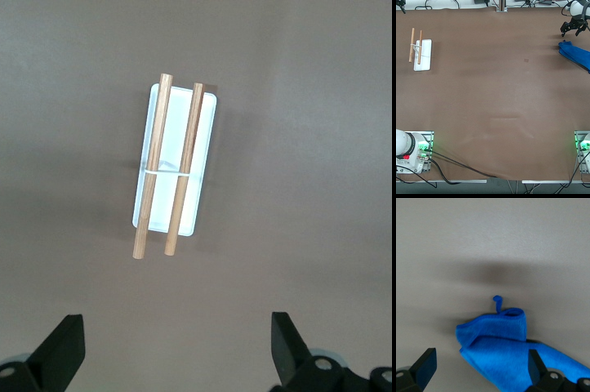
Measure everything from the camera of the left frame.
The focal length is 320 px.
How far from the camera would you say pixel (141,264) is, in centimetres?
56.4 cm
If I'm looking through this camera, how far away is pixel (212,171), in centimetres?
53.3 cm
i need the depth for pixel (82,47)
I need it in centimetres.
49.5 cm
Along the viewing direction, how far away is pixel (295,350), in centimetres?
11.4 cm
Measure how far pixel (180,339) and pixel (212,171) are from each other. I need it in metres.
0.324 m
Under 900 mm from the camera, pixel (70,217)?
yes
